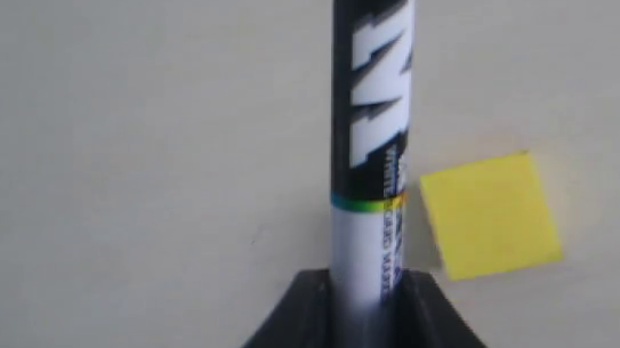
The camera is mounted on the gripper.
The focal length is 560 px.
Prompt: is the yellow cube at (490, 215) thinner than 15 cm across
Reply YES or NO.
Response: YES

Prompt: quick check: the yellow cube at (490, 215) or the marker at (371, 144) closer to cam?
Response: marker

